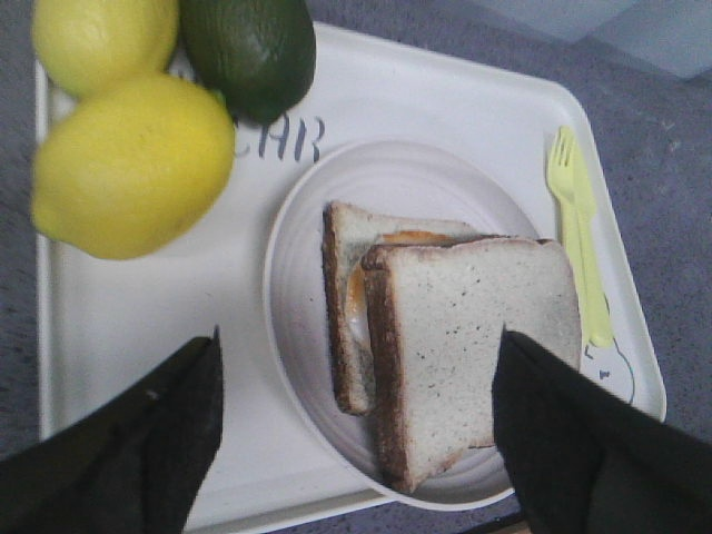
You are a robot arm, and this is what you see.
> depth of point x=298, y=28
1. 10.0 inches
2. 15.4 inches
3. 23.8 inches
1. 10.0 inches
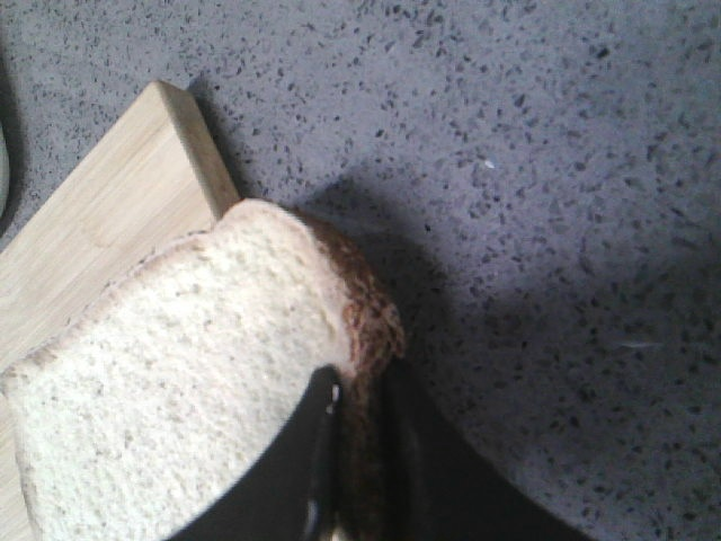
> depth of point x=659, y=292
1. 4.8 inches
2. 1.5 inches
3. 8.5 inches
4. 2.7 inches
1. 4.8 inches
